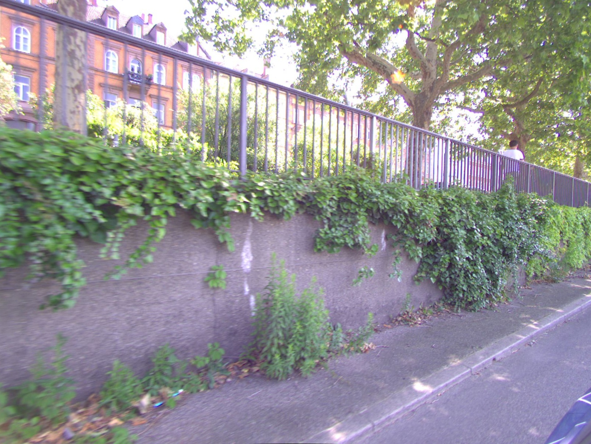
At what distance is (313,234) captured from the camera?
3.83 metres

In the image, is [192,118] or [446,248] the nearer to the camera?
[192,118]

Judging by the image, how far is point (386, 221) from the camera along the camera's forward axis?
4616 millimetres

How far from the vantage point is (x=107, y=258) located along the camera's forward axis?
2.61 meters

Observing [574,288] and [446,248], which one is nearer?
[446,248]

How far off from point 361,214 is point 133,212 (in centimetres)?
242

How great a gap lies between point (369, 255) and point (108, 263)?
273cm

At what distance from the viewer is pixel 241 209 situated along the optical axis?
288 centimetres

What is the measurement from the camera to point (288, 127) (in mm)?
3798

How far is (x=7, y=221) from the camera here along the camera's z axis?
6.71ft

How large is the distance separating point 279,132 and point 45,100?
77.7 inches

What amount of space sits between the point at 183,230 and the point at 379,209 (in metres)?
2.49

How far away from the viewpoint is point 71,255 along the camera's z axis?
2185 mm

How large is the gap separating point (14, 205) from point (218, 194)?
1.32 metres

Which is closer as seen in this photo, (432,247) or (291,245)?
(291,245)

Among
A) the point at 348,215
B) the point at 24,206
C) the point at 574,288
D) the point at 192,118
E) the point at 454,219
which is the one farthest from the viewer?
the point at 574,288

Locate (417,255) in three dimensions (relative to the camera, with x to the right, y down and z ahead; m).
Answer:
(1.57, 0.41, 4.71)

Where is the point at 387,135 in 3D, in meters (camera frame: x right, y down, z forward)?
(1.25, -1.13, 4.97)

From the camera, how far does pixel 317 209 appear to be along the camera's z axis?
12.5ft

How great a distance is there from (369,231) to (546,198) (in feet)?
19.7

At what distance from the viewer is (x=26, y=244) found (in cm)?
206

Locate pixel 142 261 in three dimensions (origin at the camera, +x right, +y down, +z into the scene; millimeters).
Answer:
(-1156, 281, 2768)

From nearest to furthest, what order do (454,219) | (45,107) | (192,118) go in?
(45,107)
(192,118)
(454,219)
